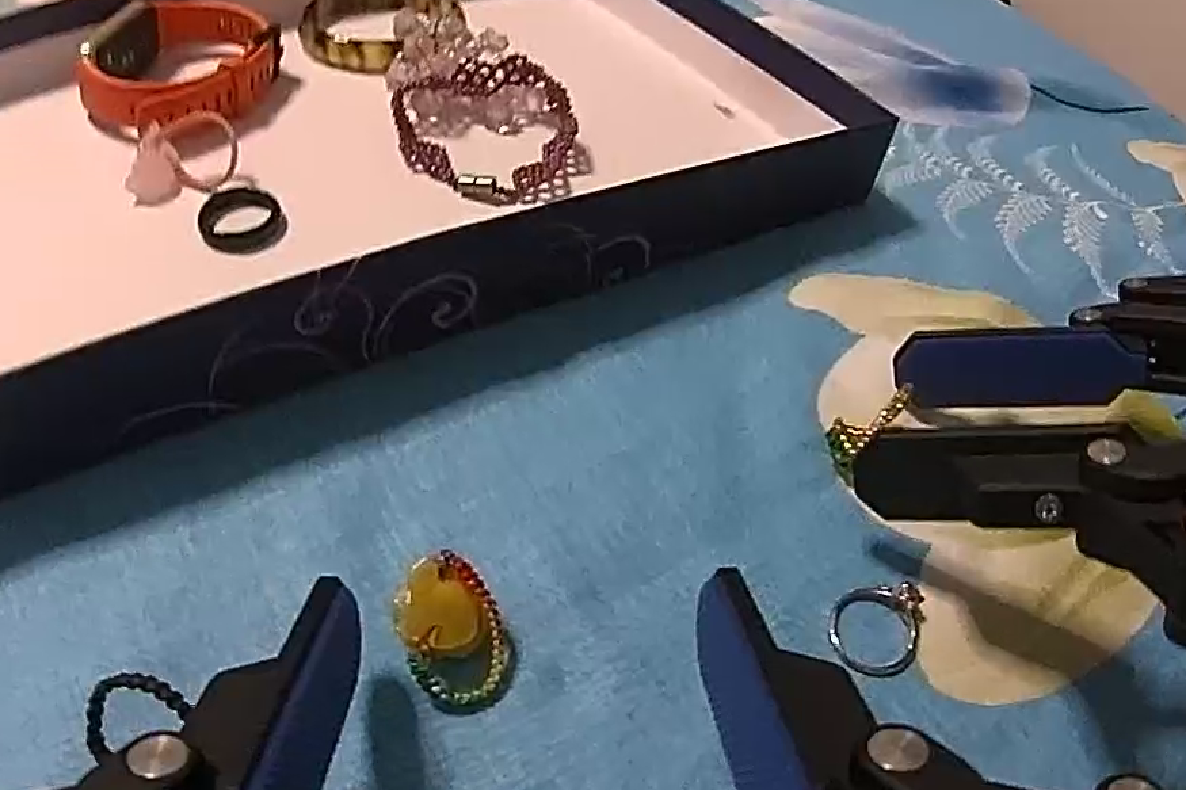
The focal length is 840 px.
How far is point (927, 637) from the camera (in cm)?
14.6
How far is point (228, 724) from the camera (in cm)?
8.2
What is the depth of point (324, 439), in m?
0.165
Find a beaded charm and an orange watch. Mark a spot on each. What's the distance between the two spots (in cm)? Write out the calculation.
Beaded charm: at (449, 615), depth ≈ 13.2 cm
Orange watch: at (125, 46), depth ≈ 23.9 cm
Difference across the image ≈ 19.3 cm
Depth difference = 23.9 - 13.2 = 10.7 cm
Total distance = √(difference across the image² + depth difference²) = √(19.3² + 10.7²) = 22.1 cm
